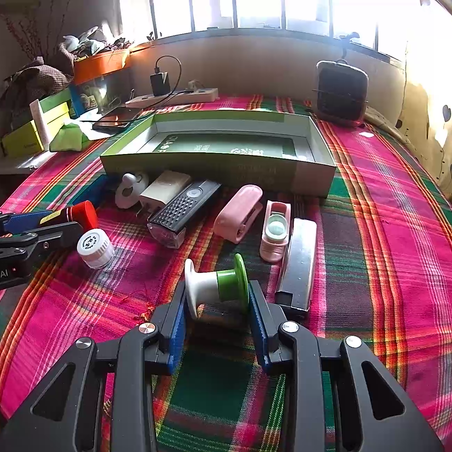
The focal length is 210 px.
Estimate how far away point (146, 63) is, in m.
0.537
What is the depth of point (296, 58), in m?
0.414
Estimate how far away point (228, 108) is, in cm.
40.3
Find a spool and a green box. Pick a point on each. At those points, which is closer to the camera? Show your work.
Spool: at (210, 288), depth ≈ 10.4 cm
Green box: at (225, 143), depth ≈ 26.3 cm
Compare the depths: 10.4 < 26.3
Closer to the camera: spool
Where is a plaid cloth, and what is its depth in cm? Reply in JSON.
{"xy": [397, 264], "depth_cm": 12.6}
